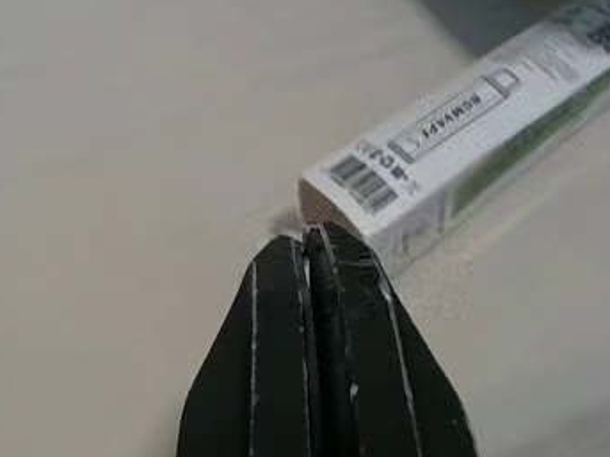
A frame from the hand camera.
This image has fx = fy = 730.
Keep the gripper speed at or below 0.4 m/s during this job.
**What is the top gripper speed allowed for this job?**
0.4 m/s

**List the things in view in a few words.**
black gripper fingers, long printed box, pale surface

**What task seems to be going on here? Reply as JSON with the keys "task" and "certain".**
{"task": "possibly reaching for or pushing the white box", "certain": false}

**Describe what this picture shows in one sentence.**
A black two-fingered gripper is close to the end of a long white box with a barcode and printed label, lying on a pale surface.

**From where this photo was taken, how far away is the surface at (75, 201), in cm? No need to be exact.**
I'd estimate 27cm.

